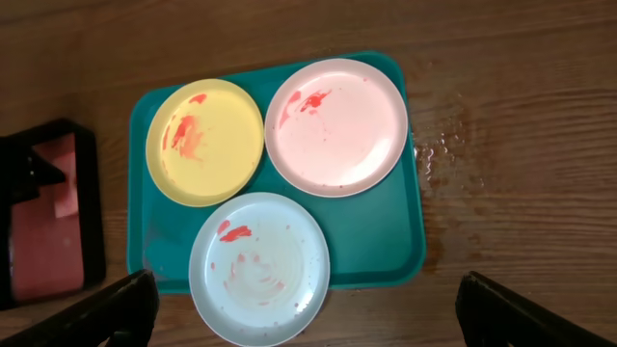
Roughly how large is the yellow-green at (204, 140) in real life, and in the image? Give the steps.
Actual span ≈ 18.7 cm
Endpoints: (204, 79), (204, 206)
Span in the image = 206 − 79 = 127 px
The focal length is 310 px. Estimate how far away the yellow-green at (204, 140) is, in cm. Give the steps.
Distance = focal length × actual span / span in the image = 310 × 18.7 / 127 = 45.6 cm
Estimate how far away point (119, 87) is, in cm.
52.1
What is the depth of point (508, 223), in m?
0.36
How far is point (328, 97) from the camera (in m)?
0.43
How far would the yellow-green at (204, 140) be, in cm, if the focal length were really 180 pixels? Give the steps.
Distance = focal length × actual span / span in the image = 180 × 18.7 / 127 = 26.5 cm
